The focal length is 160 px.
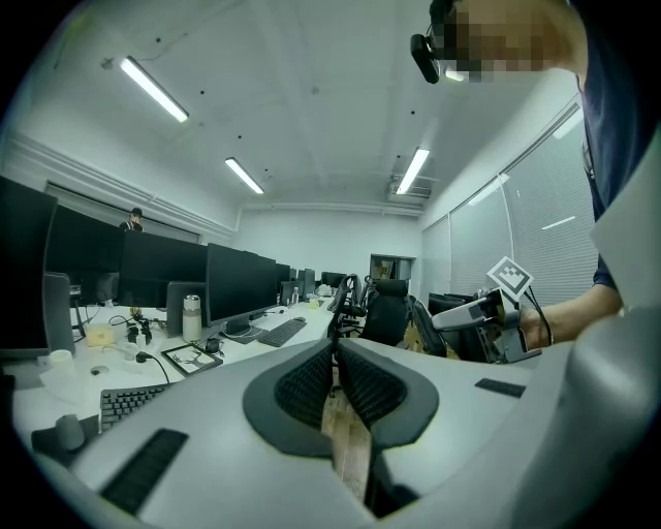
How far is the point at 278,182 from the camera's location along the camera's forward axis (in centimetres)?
375.8

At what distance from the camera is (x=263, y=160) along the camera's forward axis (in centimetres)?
293.1

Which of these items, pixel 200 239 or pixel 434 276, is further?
pixel 200 239

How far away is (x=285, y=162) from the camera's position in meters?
3.059

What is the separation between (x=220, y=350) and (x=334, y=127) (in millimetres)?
3218

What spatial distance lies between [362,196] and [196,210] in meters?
3.964

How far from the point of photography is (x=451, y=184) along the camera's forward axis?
213.3cm

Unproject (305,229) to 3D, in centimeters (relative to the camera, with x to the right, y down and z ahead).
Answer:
(-67.2, -86.3, 398.9)

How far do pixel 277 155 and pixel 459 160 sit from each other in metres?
3.425

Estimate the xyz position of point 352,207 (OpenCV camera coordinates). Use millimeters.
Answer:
(542, -1386, 3726)

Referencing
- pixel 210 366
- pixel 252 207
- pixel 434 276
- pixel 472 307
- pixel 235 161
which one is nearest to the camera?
pixel 472 307

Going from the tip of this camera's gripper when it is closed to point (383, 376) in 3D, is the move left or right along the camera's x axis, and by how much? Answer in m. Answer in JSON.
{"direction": "right", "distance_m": 0.017}

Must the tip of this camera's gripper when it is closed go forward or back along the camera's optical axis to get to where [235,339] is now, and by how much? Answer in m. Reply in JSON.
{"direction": "forward", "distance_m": 0.533}

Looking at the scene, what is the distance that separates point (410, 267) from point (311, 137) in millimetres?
3773

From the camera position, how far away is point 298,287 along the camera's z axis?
1.872m

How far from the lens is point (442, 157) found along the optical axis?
231.1 centimetres

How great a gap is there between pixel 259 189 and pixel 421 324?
381.1 centimetres

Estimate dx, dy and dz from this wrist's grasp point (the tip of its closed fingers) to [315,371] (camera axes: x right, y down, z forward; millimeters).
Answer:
(-17, 11, -29)

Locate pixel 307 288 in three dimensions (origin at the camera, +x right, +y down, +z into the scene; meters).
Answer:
(-0.314, 0.346, 2.037)

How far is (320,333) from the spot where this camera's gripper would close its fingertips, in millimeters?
910

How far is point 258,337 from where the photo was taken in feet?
2.343

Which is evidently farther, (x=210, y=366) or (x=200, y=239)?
(x=200, y=239)

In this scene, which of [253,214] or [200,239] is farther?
[253,214]

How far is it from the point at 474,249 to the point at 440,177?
1.762 m

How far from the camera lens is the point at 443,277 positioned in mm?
2407

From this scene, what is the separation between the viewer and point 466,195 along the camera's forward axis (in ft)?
5.830

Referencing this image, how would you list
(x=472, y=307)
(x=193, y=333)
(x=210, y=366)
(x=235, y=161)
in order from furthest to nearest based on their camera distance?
(x=235, y=161), (x=193, y=333), (x=210, y=366), (x=472, y=307)
